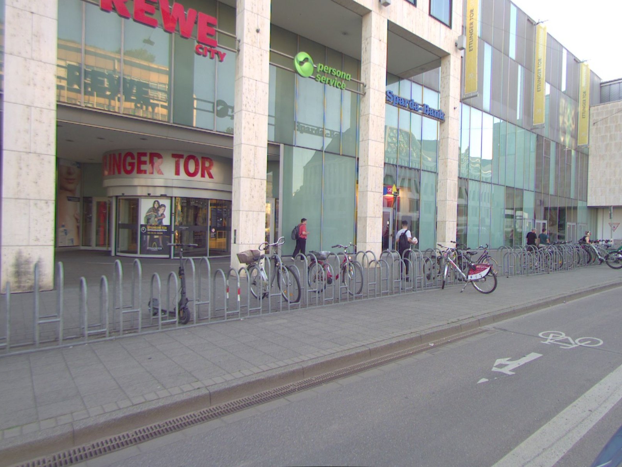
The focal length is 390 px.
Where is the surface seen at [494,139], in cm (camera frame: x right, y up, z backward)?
(1256, 620, -2575)

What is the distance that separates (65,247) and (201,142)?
9.77 meters

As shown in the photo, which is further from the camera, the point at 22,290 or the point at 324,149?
the point at 324,149

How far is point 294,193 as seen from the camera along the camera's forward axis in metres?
16.1

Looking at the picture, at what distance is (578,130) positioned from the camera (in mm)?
35211

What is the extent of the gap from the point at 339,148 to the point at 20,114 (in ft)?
39.3

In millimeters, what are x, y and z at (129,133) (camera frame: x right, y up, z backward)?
(-5987, 3181, -13014)

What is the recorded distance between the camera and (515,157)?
1087 inches

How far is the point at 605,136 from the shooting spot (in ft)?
120

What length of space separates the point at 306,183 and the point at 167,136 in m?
5.70

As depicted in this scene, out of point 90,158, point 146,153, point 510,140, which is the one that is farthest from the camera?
point 510,140

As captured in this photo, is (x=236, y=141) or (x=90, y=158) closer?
(x=236, y=141)

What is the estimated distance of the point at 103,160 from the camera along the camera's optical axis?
1624 centimetres

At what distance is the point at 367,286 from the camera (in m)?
9.76

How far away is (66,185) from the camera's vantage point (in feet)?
61.7

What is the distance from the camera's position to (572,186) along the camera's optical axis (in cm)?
3906

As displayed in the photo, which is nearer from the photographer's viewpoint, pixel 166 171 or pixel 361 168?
pixel 361 168

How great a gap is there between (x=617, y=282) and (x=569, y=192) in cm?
3439

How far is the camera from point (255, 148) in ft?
36.7

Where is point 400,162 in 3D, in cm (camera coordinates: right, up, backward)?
(472, 357, -2001)

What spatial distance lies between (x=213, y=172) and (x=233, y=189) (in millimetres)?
5201

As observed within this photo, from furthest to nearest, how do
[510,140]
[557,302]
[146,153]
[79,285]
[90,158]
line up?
[510,140] → [90,158] → [146,153] → [79,285] → [557,302]

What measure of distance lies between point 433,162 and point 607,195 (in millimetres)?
26597
